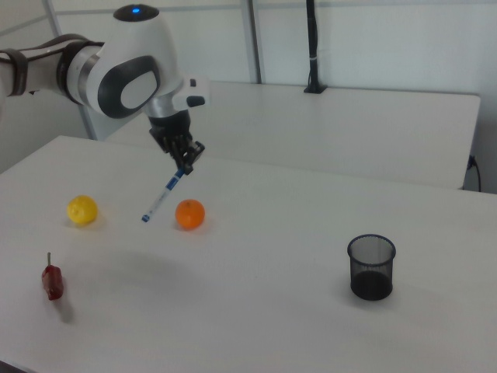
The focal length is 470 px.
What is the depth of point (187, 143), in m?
0.897
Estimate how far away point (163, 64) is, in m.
0.758
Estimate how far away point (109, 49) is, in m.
0.704
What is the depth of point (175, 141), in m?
0.903
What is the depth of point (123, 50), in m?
0.702
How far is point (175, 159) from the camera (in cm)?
97.1
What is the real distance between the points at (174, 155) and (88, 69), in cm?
29.6
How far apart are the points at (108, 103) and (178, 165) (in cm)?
29.7
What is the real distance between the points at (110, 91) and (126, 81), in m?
0.027
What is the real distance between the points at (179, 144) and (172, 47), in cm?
20.5
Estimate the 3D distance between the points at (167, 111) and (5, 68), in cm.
26.1
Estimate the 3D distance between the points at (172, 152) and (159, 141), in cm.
3.5
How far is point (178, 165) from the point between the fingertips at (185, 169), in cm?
2.1
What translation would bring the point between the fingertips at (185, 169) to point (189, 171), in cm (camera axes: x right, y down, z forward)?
1.1, 0.6, -2.1
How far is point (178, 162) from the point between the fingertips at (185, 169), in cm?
2.5
